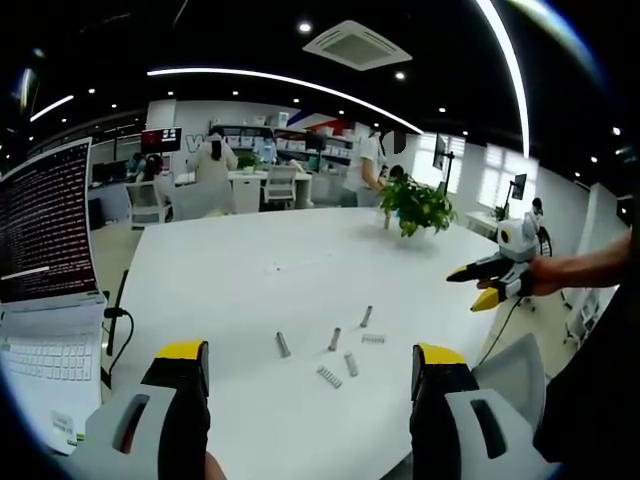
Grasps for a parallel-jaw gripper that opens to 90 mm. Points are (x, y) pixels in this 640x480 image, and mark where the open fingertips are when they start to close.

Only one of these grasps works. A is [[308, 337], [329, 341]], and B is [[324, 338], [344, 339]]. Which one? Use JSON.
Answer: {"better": "B", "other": "finger_hits_object"}

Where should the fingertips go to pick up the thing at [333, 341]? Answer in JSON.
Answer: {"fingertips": [[323, 339], [346, 340]]}

